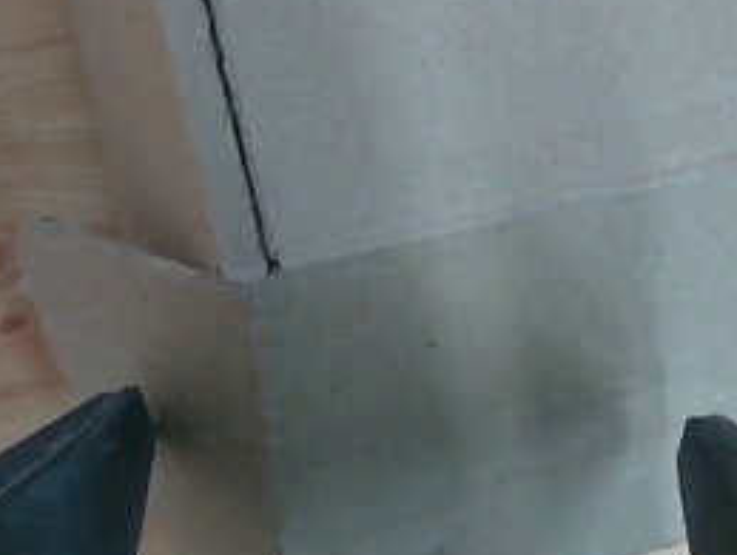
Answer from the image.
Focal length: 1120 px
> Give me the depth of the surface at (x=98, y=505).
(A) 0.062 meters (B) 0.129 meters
B
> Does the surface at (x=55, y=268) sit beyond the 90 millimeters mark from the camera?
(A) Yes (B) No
A
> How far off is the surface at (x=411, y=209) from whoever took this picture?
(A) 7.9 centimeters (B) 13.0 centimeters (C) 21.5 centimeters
B
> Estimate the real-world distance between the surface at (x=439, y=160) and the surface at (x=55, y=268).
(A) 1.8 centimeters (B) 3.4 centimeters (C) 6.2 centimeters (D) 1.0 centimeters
C
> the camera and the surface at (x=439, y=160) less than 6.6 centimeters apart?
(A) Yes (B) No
B
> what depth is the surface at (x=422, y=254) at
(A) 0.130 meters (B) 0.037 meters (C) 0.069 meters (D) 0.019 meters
A
